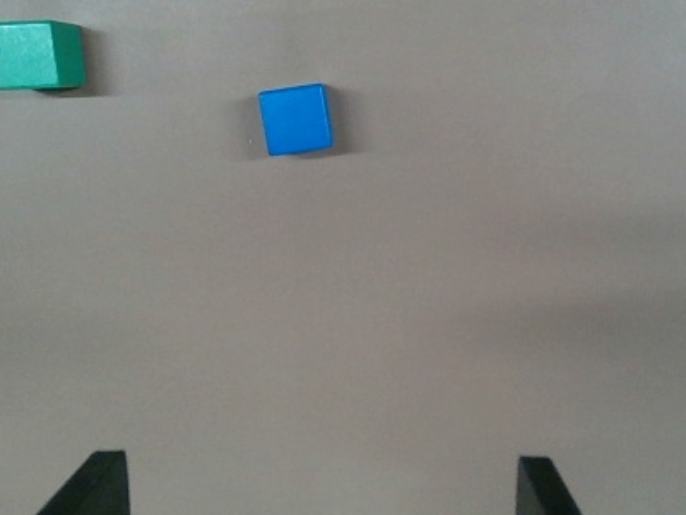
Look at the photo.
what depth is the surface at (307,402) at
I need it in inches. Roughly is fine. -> About 24 in.
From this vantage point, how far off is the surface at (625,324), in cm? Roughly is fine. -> 58 cm, roughly.
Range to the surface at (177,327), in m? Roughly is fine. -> Somewhere near 0.60 m.
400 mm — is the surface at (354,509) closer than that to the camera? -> no
